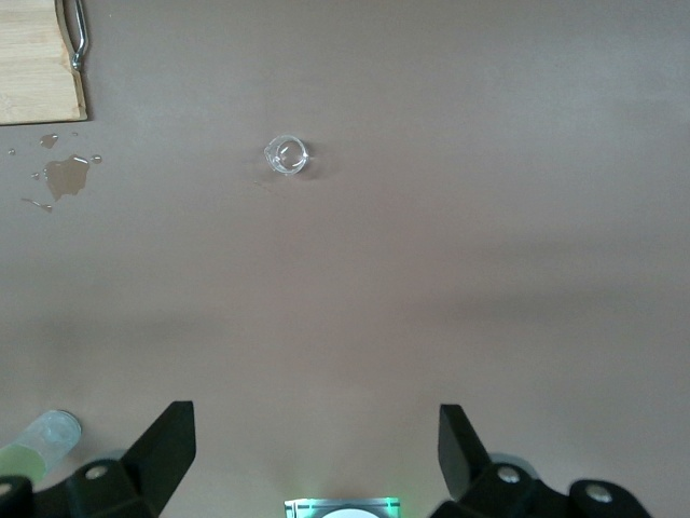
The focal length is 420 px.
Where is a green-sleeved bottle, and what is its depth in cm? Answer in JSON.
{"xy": [38, 442], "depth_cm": 60.9}
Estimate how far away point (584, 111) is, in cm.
55.6
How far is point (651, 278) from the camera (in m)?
0.613
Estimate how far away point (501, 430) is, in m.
0.676
